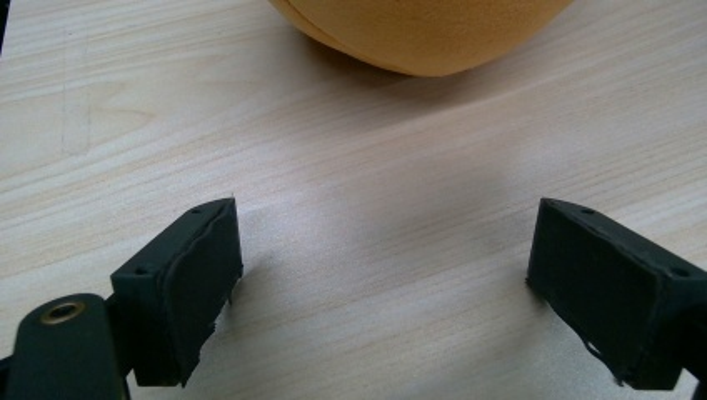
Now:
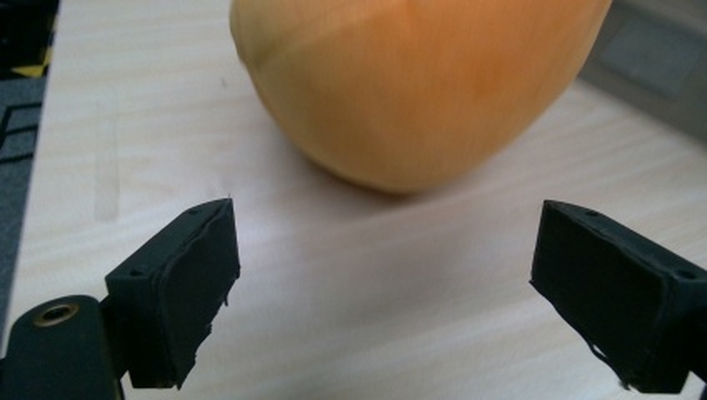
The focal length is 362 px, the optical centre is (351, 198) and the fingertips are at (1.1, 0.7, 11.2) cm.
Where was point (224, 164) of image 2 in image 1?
[214, 80]
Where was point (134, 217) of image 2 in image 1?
[108, 147]
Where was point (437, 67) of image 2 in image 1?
out of view
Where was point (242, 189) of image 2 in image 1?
[237, 105]
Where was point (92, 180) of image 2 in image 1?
[59, 111]
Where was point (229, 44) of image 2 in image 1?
out of view
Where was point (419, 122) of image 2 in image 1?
out of view
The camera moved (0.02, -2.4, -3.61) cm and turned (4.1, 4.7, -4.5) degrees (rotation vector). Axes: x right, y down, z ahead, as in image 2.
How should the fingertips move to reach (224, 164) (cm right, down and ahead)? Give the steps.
Match in image 1: (214, 80)
Lens distortion: small
With the camera's turn undone = (214, 80) rotated by (-4.1, -4.7, 4.5) degrees = (191, 93)
Disparity in y = 93 - 164 = -71 px
Pixels from centre = 93 - 198 = -105 px
Depth = (focal length · move down - pixels from centre · move ahead) / disparity = (362 · (-2.4) - (-105) · (-3.61)) / (-71) = (-868.8 - 379.05) / (-71) = -1247.85 / (-71) = 17.6 cm
Right of the camera = (x - centre x) · depth / focal length = (224 - 351) · 17.6 / 362 = -6.2 cm
Down from the camera = (y - centre y) · depth / focal length = (164 - 198) · 17.6 / 362 = -1.7 cm
From the fingertips = (right, down, depth) - fingertips = (-6.2, -1.7, 17.6) - (1.1, 0.7, 11.2) = (-7.3, -2.4, 6.4) cm
Between the fingers? no
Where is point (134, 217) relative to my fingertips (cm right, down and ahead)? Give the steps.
Match in image 1: (108, 147)
Lens distortion: small
With the camera's turn undone = (108, 147) rotated by (-4.1, -4.7, 4.5) degrees = (69, 150)
Disparity in y = 150 - 217 = -67 px
Pixels from centre = 150 - 198 = -48 px
Depth = (focal length · move down - pixels from centre · move ahead) / disparity = (362 · (-2.4) - (-48) · (-3.61)) / (-67) = (-868.8 - 173.28) / (-67) = -1042.08 / (-67) = 15.6 cm
Right of the camera = (x - centre x) · depth / focal length = (134 - 351) · 15.6 / 362 = -9.4 cm
Down from the camera = (y - centre y) · depth / focal length = (217 - 198) · 15.6 / 362 = 0.8 cm
From the fingertips = (right, down, depth) - fingertips = (-9.4, 0.8, 15.6) - (1.1, 0.7, 11.2) = (-10.5, 0.1, 4.4) cm
Between the fingers? no
